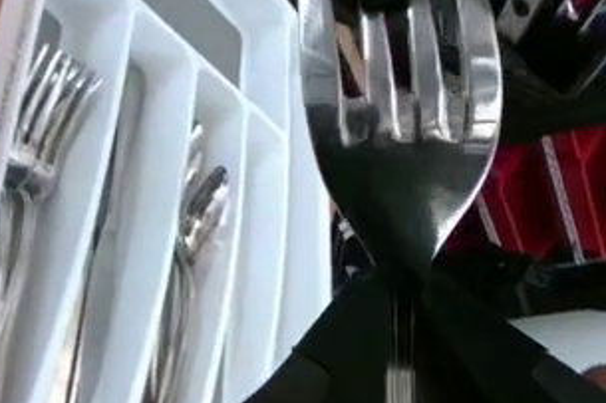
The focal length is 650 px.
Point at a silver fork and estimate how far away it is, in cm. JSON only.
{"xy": [406, 147], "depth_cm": 10.1}
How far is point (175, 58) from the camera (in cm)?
40.6
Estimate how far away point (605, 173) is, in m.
2.81
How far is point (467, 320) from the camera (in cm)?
8.1
